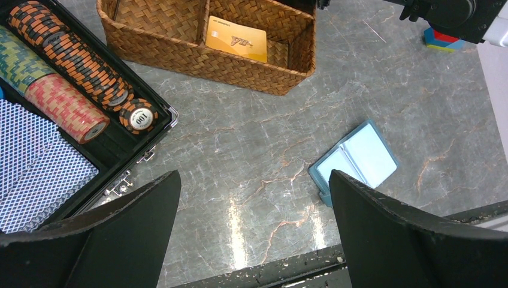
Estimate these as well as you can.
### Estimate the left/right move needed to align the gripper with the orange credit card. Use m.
left by 0.032

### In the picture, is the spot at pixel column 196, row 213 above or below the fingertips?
below

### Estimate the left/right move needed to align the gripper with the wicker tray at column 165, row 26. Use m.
left by 0.127

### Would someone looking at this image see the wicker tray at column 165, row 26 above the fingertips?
yes

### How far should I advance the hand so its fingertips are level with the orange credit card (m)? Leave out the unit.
0.273

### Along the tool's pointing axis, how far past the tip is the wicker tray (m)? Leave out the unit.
0.276

